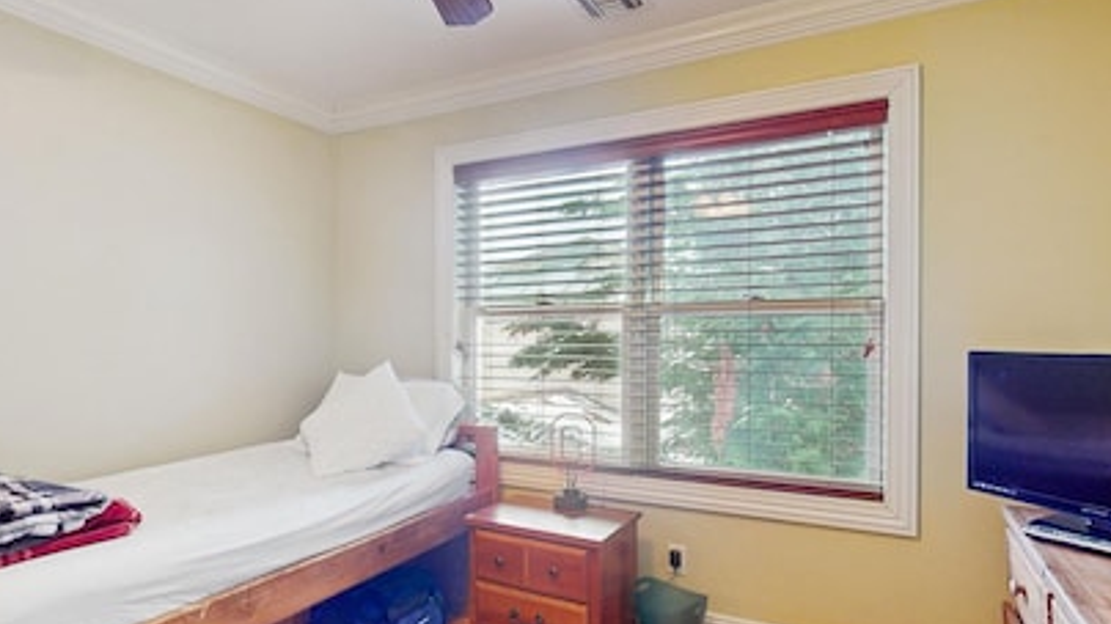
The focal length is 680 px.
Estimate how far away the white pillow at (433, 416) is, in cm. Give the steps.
Endpoints: (432, 379), (432, 454)
Physical span ≈ 33.7 cm
Span in the image = 454 - 379 = 75 px
Depth = focal length × physical span / span in the image = 680 × 33.7 / 75 = 305.5 cm
